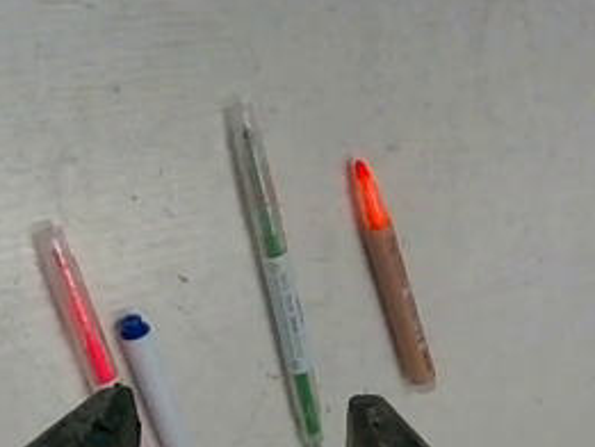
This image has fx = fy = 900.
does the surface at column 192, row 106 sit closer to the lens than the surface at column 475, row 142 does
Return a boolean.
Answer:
True
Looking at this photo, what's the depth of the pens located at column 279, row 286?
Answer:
0.315 meters
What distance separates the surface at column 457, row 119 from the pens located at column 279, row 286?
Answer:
0.102 meters
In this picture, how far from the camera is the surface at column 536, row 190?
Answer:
0.393 meters
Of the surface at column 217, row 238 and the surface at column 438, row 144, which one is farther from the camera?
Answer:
The surface at column 438, row 144
